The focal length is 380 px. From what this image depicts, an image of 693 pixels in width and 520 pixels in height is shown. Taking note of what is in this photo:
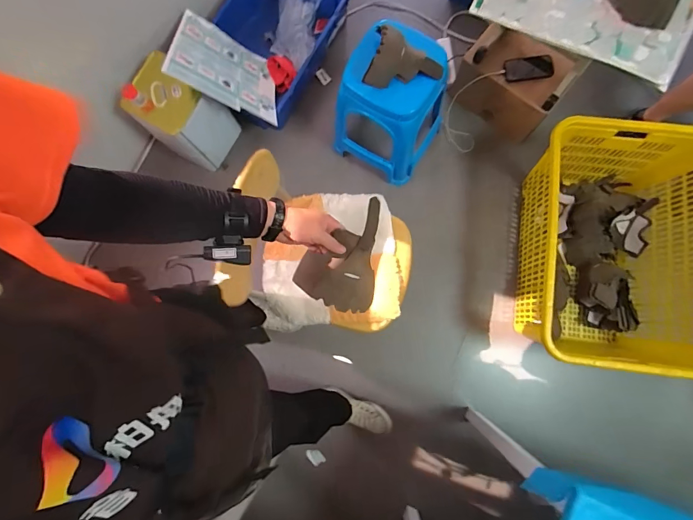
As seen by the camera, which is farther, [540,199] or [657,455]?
[657,455]

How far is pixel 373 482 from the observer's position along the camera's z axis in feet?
4.674

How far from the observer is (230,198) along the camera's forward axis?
57.7 cm

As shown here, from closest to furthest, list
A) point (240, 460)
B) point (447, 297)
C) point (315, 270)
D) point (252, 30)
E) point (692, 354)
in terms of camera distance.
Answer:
point (240, 460), point (315, 270), point (692, 354), point (447, 297), point (252, 30)

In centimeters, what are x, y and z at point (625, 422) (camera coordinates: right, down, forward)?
(134.7, 78.5, 183.8)

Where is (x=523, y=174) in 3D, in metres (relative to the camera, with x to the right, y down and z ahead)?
(0.778, -0.375, 1.677)

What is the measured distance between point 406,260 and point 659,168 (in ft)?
3.554

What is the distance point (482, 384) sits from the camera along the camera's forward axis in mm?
1506

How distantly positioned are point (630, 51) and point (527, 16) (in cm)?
28.8

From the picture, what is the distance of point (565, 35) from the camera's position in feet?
3.520

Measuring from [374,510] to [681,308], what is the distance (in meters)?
1.291

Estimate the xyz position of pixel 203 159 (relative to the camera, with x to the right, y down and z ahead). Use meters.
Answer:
(-0.597, -0.419, 1.583)

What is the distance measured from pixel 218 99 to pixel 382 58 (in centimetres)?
62.8

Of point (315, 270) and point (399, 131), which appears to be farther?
point (399, 131)

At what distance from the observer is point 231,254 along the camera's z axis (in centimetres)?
58.3

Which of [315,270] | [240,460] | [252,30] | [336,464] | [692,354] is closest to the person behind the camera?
[240,460]

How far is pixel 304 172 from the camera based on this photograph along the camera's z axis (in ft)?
6.217

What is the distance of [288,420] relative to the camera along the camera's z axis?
1.026 m

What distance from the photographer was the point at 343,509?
4.499ft

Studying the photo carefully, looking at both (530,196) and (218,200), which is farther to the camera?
(530,196)

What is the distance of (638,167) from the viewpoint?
1.482 m

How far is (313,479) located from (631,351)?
49.19 inches

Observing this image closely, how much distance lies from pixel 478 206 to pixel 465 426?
36.74 inches
